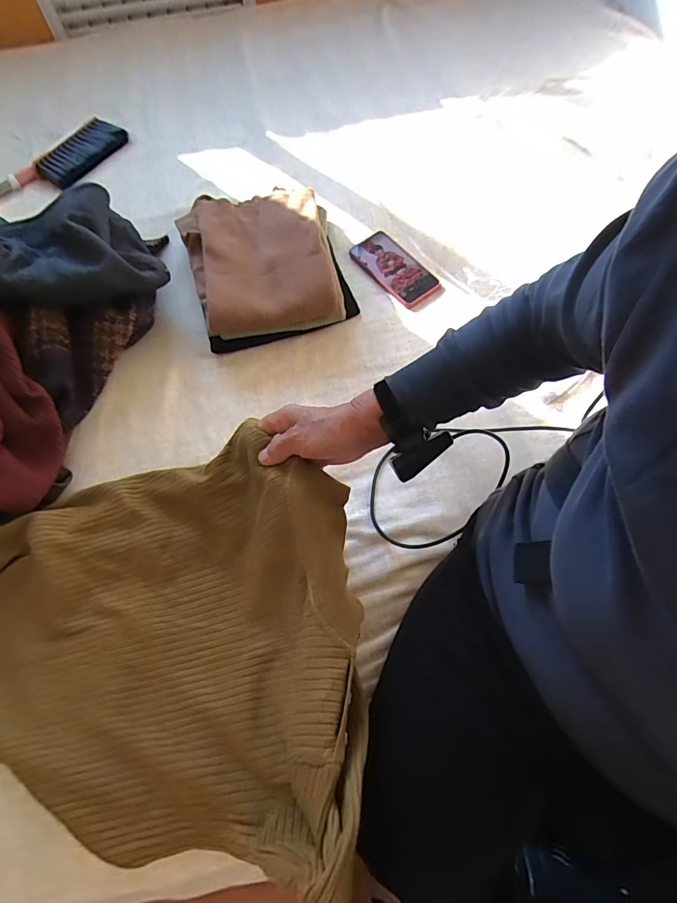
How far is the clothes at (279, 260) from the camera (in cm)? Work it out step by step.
Opposite edges: (208, 195), (252, 348)
Actual size parallel to the image plane ≈ 27.2 cm
Size in the image = √((252 − 208)² + (348 − 195)²) = 159 px
Focal length ≈ 440 px
Depth = focal length × actual size / size in the image = 440 × 27.2 / 159 = 75.3 cm
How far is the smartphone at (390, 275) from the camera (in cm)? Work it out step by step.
Opposite edges: (362, 241), (429, 299)
Actual size parallel to the image plane ≈ 15.8 cm
Size in the image = √((429 − 362)² + (299 − 241)²) = 89 px
Depth = focal length × actual size / size in the image = 440 × 15.8 / 89 = 78.1 cm
